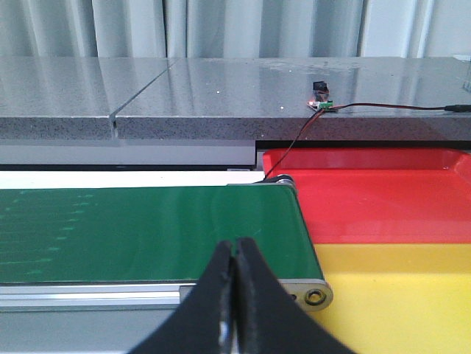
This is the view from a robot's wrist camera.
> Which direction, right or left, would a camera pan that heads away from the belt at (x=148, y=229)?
Right.
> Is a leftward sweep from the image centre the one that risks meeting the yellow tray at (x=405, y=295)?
No.
